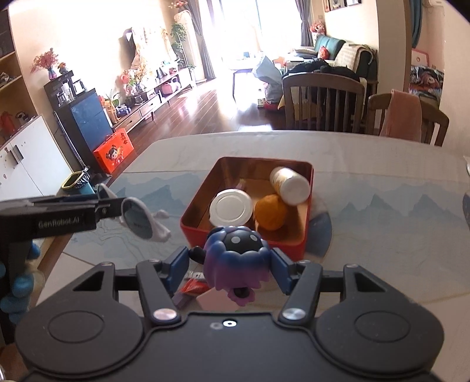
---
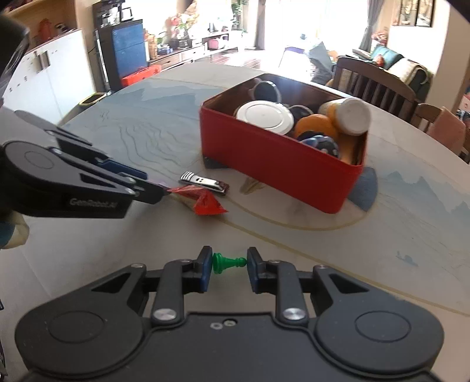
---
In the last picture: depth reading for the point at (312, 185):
197 mm
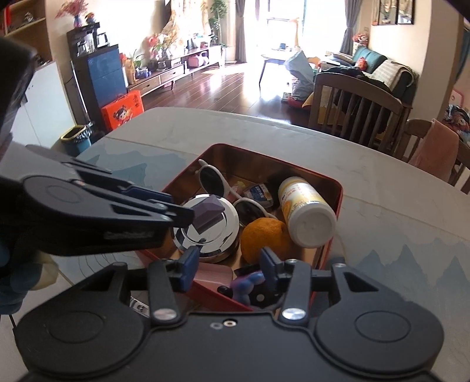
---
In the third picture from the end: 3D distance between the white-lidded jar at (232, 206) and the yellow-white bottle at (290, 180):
103 mm
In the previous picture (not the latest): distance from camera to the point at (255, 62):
3096 mm
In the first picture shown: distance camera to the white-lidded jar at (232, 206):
347 mm
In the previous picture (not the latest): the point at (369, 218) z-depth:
204 mm
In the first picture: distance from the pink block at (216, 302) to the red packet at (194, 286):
41 mm
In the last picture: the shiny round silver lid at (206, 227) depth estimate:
224 mm
